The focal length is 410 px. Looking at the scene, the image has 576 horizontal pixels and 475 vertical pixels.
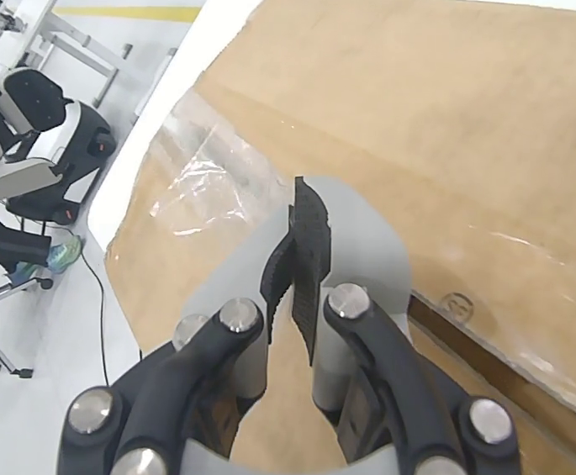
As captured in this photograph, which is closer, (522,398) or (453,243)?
(522,398)

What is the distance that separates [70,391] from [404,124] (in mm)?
2016

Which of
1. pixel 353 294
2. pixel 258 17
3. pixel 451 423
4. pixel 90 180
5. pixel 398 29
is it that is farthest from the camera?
pixel 90 180

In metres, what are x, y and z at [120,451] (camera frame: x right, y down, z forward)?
(-0.026, 0.033, 0.064)

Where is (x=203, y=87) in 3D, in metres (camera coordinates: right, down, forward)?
(-0.061, -0.103, 0.274)

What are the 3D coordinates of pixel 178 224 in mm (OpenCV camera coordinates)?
(-65, -7, 237)

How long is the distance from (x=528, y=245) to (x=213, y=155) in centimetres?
17.1

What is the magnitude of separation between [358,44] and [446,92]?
0.206 ft

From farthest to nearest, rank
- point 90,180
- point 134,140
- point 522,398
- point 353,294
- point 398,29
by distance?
point 90,180 → point 134,140 → point 398,29 → point 522,398 → point 353,294

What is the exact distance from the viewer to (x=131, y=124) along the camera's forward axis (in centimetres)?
219.7

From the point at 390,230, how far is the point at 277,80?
155mm

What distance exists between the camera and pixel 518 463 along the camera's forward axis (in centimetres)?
6.4

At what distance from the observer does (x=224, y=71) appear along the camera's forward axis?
0.870 ft

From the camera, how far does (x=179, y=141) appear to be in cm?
26.2

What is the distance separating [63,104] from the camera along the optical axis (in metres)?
0.374

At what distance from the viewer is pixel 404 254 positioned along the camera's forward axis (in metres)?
0.098

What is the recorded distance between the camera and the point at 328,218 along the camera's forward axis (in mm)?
103

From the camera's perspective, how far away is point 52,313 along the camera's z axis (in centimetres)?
208.1

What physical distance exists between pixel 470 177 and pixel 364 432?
3.68 inches

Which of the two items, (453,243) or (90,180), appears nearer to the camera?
(453,243)

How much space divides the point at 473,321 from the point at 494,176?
4.8 cm

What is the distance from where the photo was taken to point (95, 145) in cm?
206.0

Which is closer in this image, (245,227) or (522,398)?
(522,398)
